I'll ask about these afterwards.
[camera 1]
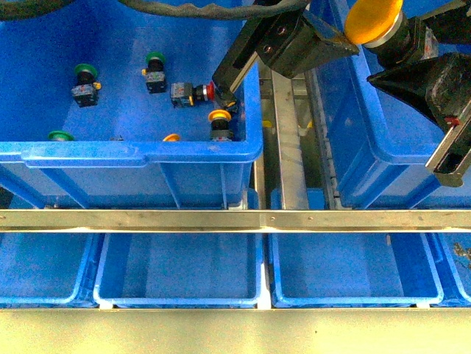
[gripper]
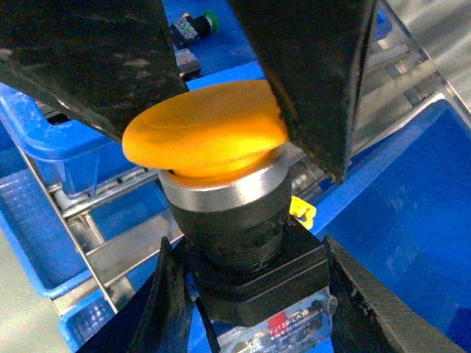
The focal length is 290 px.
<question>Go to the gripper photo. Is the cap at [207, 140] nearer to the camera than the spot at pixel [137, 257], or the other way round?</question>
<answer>cap at [207, 140]</answer>
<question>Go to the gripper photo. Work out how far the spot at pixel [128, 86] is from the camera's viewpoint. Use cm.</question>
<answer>8.3</answer>
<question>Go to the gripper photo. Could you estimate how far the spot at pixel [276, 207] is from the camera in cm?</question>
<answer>6.9</answer>
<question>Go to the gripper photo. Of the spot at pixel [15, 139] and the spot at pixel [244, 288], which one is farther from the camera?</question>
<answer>spot at pixel [15, 139]</answer>
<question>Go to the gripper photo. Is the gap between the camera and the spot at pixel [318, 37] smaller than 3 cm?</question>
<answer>No.</answer>
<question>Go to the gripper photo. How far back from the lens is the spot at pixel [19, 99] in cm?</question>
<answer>17.0</answer>
